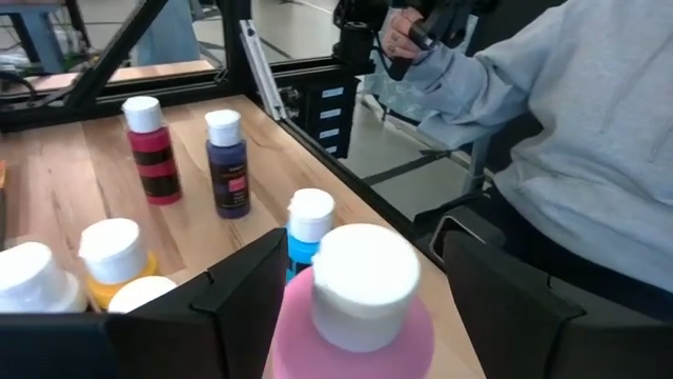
Prompt: Along the viewing direction, how far away is the yellow-orange bottle seen at (116, 256)? (in cm) Answer in JSON.
Response: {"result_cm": 16.2}

Prompt: Looking at the picture, what's the actual width of the paint bottle seen at (148, 135)? (in cm) Answer in JSON.
Response: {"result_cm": 3.1}

Prompt: Compute the real length of the paint bottle seen at (148, 135). (in cm) Answer in JSON.
Response: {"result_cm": 10.2}

